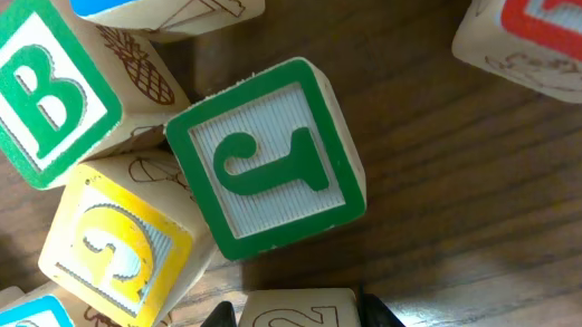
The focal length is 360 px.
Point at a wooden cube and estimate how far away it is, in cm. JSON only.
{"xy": [261, 140], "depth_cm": 6.5}
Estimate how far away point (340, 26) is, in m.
0.085
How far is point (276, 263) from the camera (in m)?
0.103
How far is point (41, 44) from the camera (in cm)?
6.9
